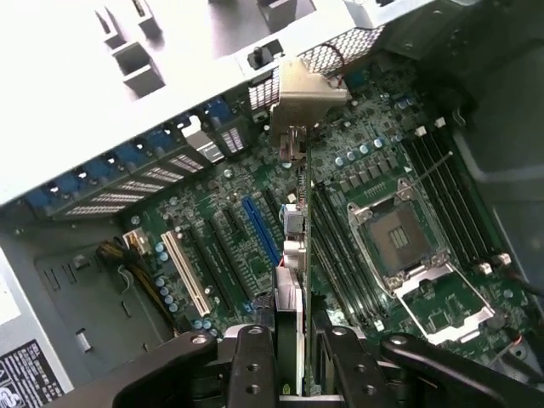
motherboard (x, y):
(213, 256)
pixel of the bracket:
(304, 93)
